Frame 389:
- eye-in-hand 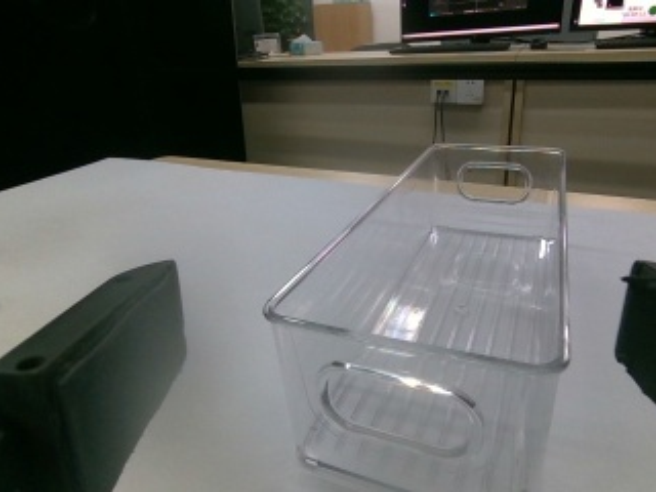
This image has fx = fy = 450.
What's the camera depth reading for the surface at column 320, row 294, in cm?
Around 20.0 centimetres

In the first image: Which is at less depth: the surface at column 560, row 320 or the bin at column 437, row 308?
The surface at column 560, row 320

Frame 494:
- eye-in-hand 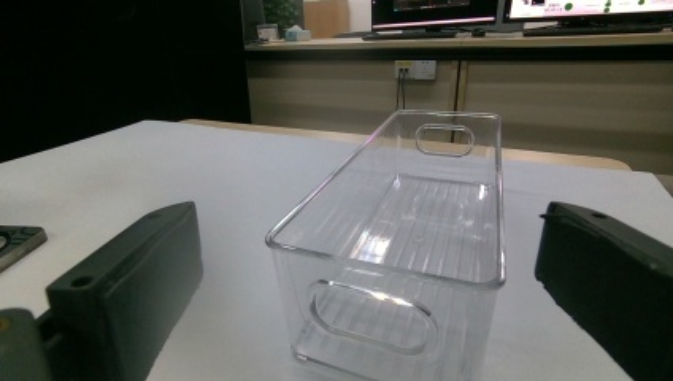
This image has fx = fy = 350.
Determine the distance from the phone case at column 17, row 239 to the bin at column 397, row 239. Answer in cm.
Around 31.6 centimetres

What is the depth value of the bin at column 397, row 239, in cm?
Around 28.2 centimetres

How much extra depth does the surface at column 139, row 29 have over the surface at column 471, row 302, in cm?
Around 135.8 centimetres

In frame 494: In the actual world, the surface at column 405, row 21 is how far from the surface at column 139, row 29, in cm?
Around 124.8 centimetres

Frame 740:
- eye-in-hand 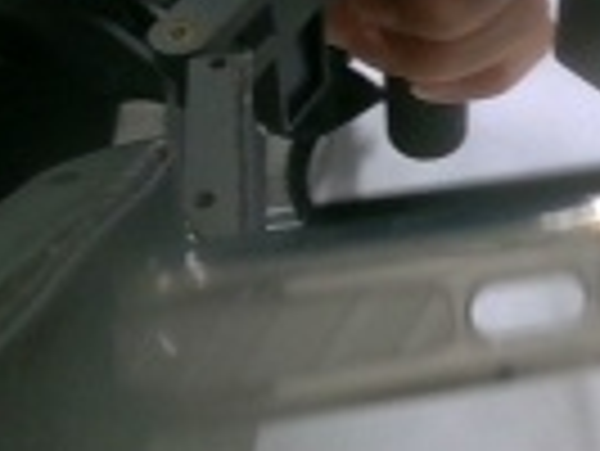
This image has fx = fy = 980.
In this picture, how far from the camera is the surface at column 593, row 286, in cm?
Around 5.9 centimetres

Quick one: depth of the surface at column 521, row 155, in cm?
Around 35.7 centimetres

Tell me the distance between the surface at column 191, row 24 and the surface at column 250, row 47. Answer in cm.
Around 1.5 centimetres

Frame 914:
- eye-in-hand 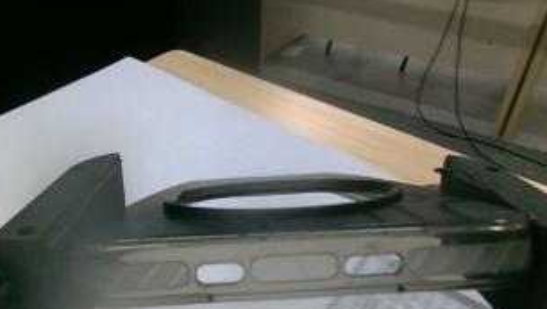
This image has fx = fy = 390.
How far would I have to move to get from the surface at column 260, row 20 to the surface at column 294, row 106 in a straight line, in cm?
Around 97.9 centimetres

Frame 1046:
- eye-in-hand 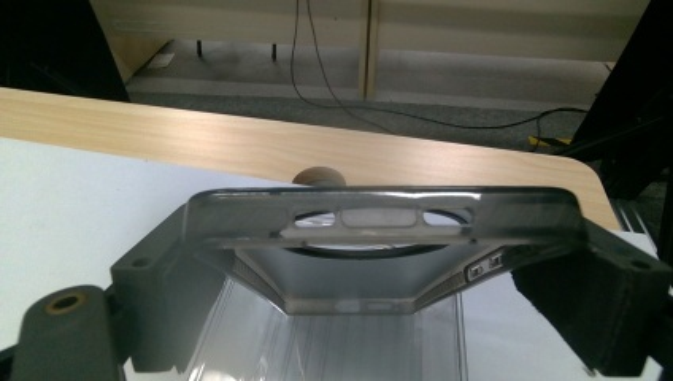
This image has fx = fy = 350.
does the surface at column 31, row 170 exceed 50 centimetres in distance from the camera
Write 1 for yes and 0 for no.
0

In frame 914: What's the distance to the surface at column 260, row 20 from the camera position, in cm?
Around 143.6 centimetres

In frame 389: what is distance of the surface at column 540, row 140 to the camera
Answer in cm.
Around 141.1 centimetres

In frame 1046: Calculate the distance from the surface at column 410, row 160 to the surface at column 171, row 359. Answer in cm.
Around 28.7 centimetres

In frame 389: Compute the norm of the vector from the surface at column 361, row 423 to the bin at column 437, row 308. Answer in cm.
Around 12.8 centimetres

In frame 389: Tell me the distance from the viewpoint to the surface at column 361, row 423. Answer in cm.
Around 16.9 centimetres

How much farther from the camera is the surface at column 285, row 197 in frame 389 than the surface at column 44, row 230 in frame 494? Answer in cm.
17.0 centimetres

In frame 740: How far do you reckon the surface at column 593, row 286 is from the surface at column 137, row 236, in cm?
Around 3.6 centimetres

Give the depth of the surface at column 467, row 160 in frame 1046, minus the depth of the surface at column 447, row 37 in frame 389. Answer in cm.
-139.9 centimetres

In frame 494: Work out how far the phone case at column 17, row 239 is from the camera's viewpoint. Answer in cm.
Around 28.5 centimetres

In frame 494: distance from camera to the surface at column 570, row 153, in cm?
Around 139.4 centimetres

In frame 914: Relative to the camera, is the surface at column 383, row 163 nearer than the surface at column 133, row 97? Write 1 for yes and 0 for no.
1

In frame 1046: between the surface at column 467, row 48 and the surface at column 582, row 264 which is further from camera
The surface at column 467, row 48

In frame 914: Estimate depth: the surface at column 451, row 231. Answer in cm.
Around 7.6 centimetres

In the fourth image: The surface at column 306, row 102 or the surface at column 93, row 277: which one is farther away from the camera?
The surface at column 306, row 102

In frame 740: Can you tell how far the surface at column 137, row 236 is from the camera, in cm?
Around 7.9 centimetres

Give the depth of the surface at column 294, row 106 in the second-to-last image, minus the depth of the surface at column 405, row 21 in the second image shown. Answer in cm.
-118.8 centimetres

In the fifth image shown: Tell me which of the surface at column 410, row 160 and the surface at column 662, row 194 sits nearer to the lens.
The surface at column 410, row 160

